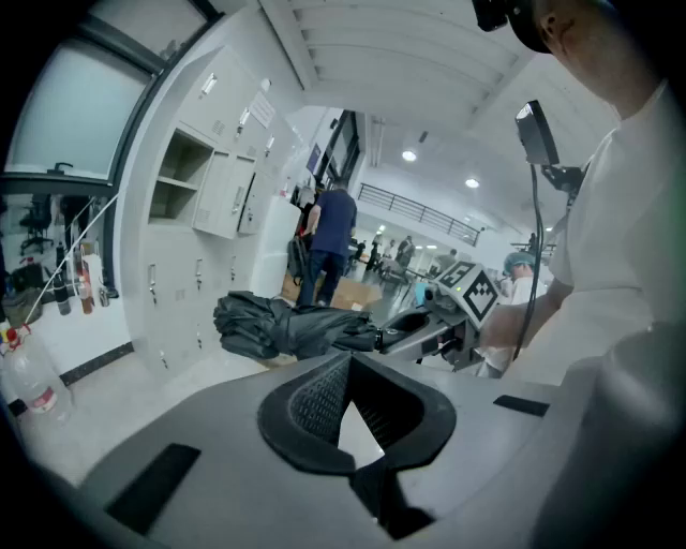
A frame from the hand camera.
Query: Estimate the camera's range to pixel (462,171). Answer in meters.
Result: 4.10
Query: Camera distance of pixel (460,226) in meters?
Result: 5.43
Query: What's the camera's distance to pixel (241,288) in meters?
Result: 1.21
